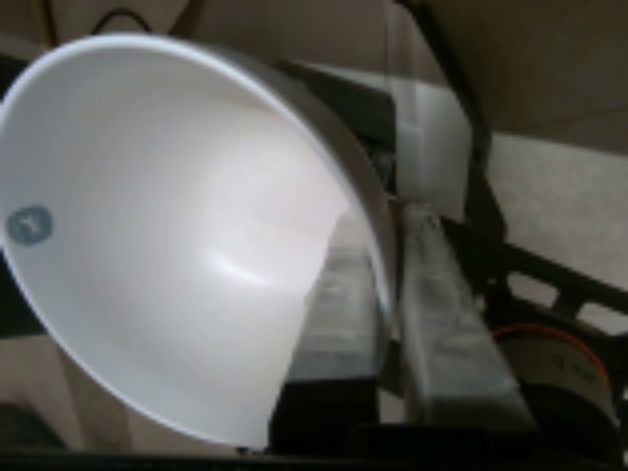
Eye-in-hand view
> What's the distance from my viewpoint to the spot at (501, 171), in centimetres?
66.0
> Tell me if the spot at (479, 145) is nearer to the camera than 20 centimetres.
no
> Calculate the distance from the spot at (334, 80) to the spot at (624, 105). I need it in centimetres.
40.4
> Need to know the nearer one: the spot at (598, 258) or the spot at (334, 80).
spot at (334, 80)
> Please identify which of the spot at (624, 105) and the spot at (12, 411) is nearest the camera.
spot at (624, 105)
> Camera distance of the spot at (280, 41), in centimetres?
51.3
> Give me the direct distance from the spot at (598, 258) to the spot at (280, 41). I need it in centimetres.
57.8
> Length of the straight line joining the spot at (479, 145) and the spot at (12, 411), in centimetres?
222.2
